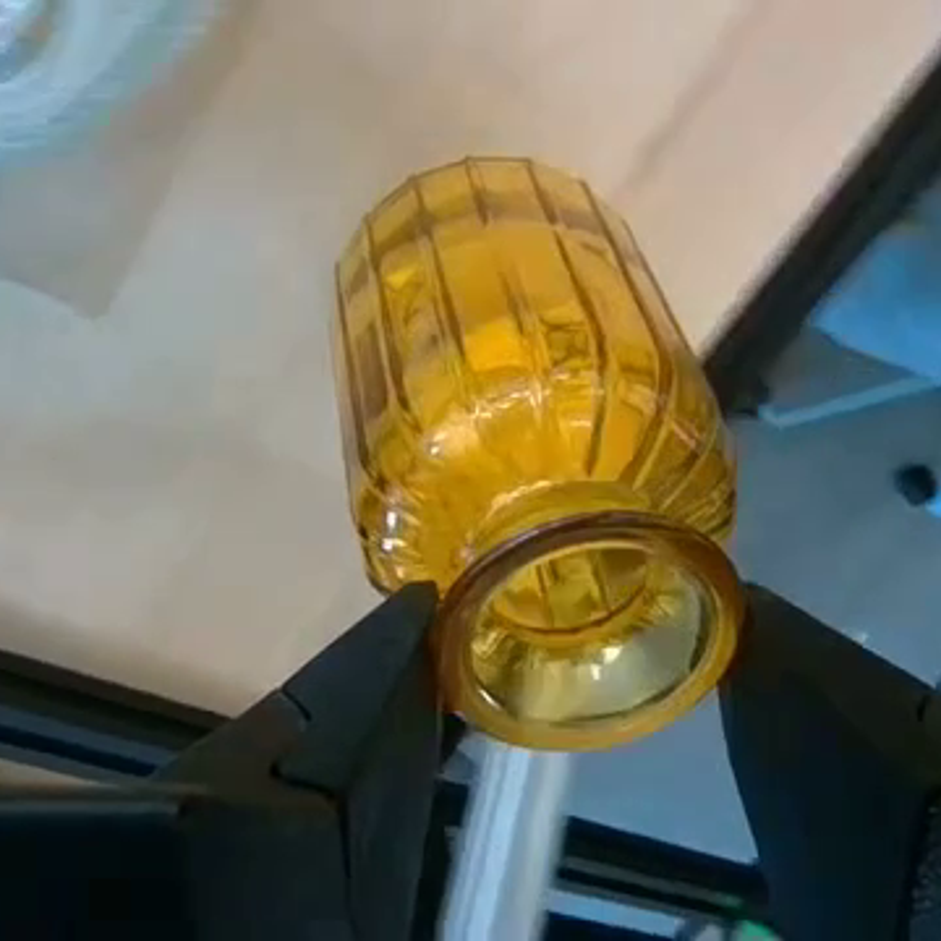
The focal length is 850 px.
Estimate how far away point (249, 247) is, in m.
0.200
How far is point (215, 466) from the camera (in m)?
0.227
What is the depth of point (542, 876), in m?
0.236
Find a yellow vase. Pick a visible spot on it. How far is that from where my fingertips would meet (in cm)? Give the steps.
Where the fingertips would meet: pixel (590, 625), depth ≈ 11.0 cm
Yellow vase: pixel (539, 453), depth ≈ 10.5 cm
Ahead = object depth - fingertip depth = 10.5 - 11.0 = -0.5 cm
Right of the fingertips ≈ -0.7 cm
Down from the fingertips ≈ -2.2 cm
Straight-line distance = √(ahead² + right² + down²) = √((-0.5)² + (-0.7)² + (-2.2)²) = 2.4 cm
